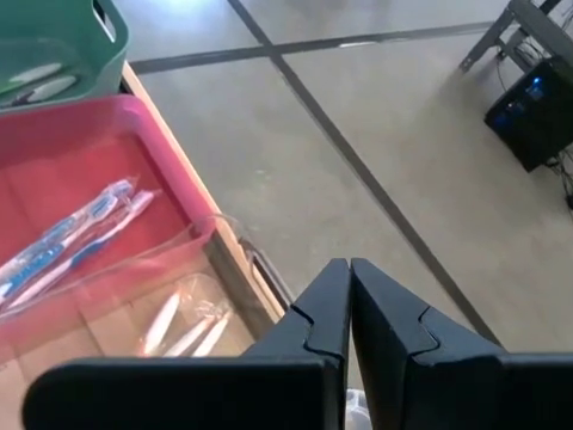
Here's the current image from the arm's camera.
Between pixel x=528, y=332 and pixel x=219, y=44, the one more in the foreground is pixel x=528, y=332.
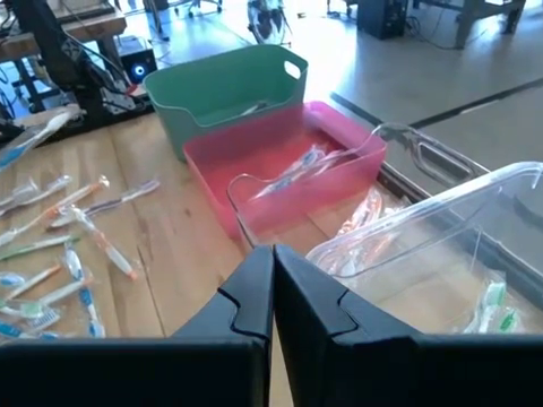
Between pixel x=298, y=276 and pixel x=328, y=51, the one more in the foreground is pixel x=298, y=276.
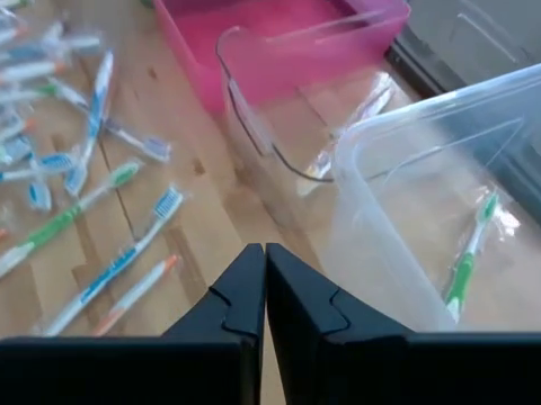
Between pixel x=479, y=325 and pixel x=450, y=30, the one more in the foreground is pixel x=479, y=325.
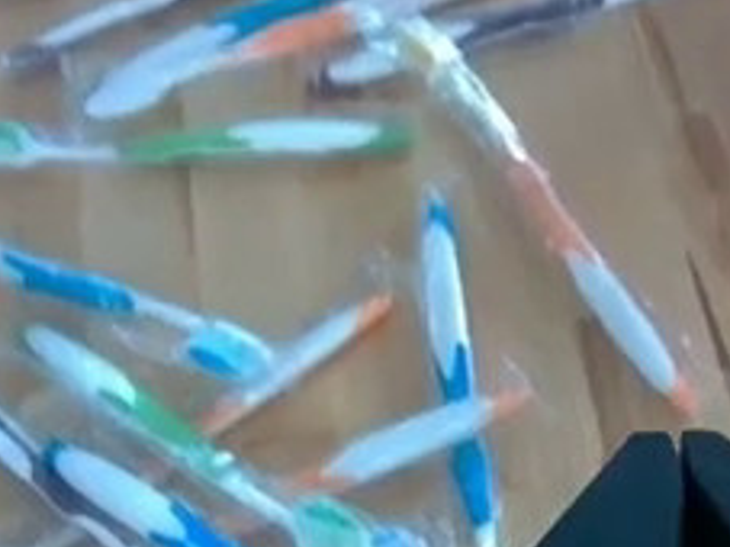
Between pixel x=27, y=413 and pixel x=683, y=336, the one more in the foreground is pixel x=683, y=336.
